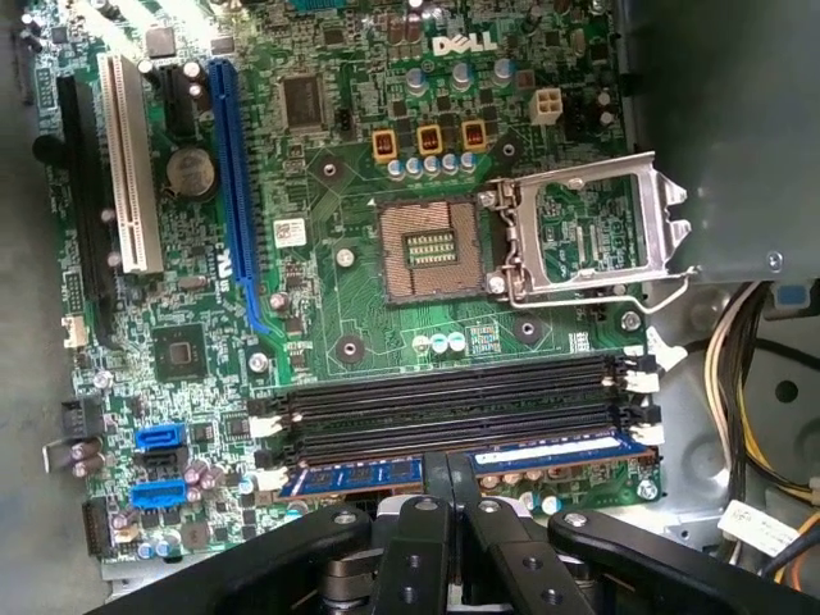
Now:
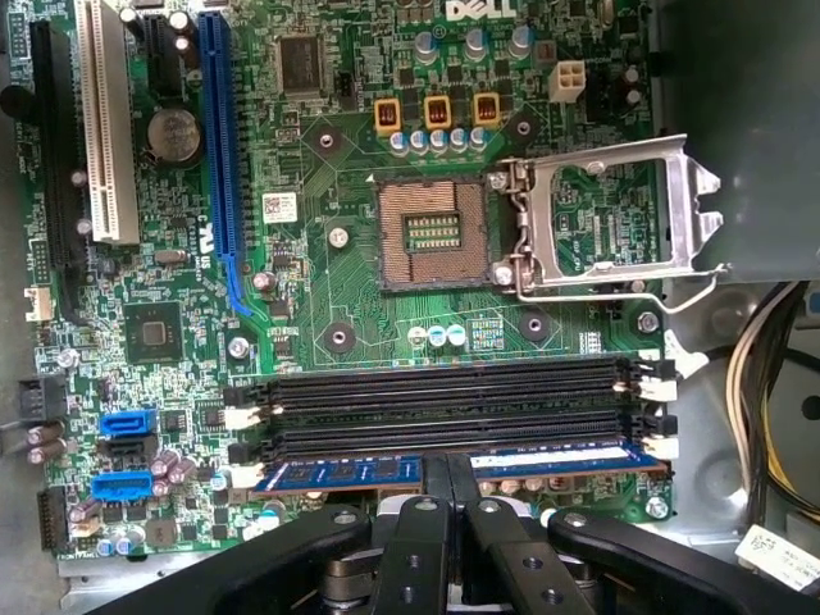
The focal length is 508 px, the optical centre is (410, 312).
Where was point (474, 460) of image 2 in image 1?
[480, 457]
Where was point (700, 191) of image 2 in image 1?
[669, 202]
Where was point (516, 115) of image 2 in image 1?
[502, 138]
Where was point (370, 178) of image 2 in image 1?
[371, 202]
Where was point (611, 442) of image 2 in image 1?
[604, 433]
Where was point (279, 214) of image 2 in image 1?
[290, 239]
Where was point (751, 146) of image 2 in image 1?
[710, 162]
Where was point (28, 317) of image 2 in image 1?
[66, 343]
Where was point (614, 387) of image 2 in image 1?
[603, 382]
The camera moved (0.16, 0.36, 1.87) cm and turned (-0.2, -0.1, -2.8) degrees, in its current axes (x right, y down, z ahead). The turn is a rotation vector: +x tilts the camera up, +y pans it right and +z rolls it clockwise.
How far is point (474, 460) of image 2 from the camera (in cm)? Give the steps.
Same point in image 1: (480, 457)
Lens distortion: small
Corrected for the turn = (480, 457) rotated by (0.2, 0.1, 2.8) degrees = (474, 458)
Disparity in y = 458 - 460 = -2 px, too small to triangulate
Depth by eye ≈ 18.1 cm
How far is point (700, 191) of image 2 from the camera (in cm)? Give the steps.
Same point in image 1: (669, 202)
Lens distortion: small
Corrected for the turn = (669, 202) rotated by (0.2, 0.1, 2.8) degrees = (675, 213)
Disparity in x = 675 - 700 = -25 px
Pixels from centre = 675 - 410 = 265 px
Depth = (focal length × move right - pixels from centre × move ahead) / disparity = (508 × 0.16 - 265 × 1.87) / (-25) = (81.28 - 495.55) / (-25) = -414.27 / (-25) = 16.6 cm
